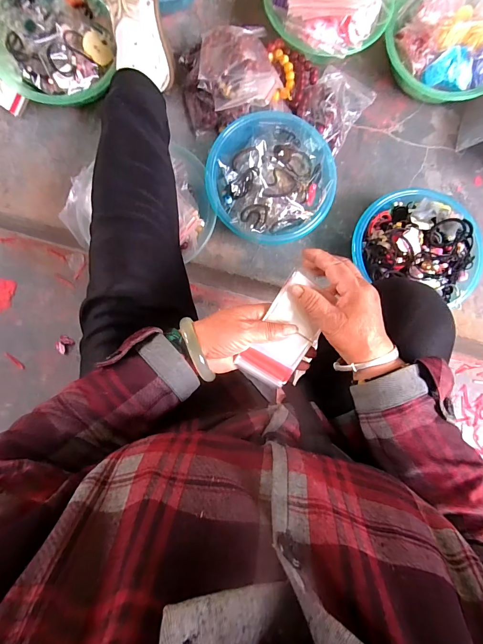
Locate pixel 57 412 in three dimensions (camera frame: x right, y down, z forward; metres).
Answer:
(-0.168, 0.083, 0.295)

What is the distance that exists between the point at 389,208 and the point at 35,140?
2.277 ft

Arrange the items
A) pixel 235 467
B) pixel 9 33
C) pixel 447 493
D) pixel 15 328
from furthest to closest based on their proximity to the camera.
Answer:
pixel 15 328 > pixel 9 33 > pixel 447 493 > pixel 235 467

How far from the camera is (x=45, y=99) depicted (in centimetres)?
58.8

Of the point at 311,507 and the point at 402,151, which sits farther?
the point at 402,151

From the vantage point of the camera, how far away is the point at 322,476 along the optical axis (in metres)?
0.22

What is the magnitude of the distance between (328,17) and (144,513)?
2.544 ft

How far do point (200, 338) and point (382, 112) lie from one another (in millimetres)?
649

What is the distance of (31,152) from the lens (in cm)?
63.1

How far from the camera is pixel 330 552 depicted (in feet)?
0.57

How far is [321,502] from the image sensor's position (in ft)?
0.66

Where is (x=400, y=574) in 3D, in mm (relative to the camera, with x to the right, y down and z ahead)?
(83, 133, 169)

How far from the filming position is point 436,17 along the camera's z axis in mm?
582

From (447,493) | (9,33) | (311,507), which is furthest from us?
(9,33)

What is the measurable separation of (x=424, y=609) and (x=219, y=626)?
103mm

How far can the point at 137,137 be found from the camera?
19.17 inches

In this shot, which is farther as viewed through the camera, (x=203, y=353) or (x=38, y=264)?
(x=38, y=264)

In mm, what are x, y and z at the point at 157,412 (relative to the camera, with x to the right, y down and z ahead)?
(-86, 92, 329)

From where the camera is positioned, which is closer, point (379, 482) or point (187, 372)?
point (379, 482)

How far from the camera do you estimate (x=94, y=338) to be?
1.395 ft

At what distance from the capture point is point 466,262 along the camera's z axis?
1.861ft

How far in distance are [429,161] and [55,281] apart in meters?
0.88

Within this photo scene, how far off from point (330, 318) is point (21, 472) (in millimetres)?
285
